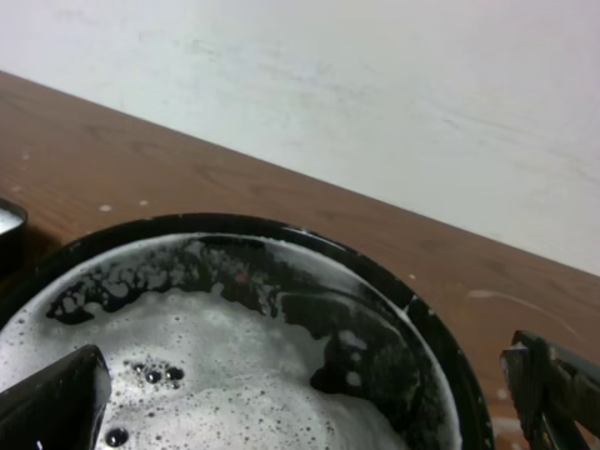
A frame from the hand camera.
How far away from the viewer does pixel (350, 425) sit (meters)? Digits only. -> 0.277
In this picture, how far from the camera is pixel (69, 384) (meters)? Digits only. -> 0.083
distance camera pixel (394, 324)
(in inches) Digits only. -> 14.6
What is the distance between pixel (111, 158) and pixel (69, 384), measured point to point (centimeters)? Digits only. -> 53.0
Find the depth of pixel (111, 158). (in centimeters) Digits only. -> 55.2
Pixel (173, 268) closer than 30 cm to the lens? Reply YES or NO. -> NO
